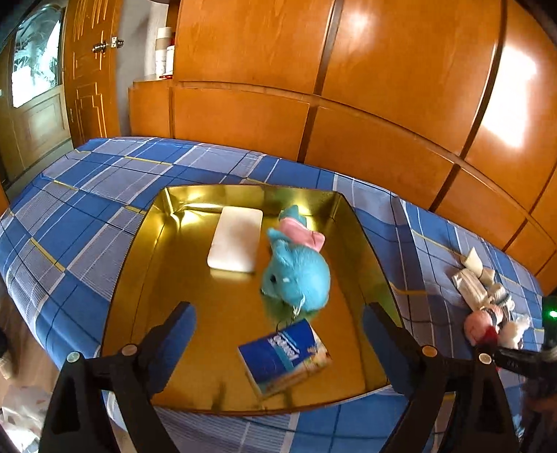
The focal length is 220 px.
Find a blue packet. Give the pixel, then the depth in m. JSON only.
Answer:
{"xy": [284, 357], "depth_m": 0.169}

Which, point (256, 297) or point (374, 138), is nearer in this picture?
point (256, 297)

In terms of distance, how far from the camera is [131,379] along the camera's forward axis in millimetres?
47

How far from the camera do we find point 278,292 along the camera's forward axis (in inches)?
8.35

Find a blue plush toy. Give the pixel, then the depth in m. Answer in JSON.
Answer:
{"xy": [299, 274], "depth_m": 0.198}

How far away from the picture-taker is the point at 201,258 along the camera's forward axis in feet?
0.886

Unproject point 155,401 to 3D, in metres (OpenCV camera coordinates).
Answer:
(-0.115, 0.159, 0.134)

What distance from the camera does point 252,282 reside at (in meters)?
0.256

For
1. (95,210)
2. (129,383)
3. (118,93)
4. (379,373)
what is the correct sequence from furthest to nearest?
(118,93) → (95,210) → (379,373) → (129,383)

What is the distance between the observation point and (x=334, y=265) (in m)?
0.294

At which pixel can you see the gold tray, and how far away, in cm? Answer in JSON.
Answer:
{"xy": [136, 263], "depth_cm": 21.3}

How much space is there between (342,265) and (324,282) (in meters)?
0.095

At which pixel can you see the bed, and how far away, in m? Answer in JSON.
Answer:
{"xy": [99, 190], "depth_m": 0.346}

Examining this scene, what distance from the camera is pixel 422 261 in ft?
1.085

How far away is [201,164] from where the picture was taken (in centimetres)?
44.9

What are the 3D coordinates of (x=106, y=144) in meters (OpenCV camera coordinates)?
(-0.537, -0.268, 0.512)

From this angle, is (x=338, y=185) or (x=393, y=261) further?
(x=338, y=185)

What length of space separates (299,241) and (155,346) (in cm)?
20.2

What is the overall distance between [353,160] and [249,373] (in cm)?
49.2

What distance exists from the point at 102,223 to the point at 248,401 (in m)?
0.342

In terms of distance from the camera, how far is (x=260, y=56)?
15.51 inches
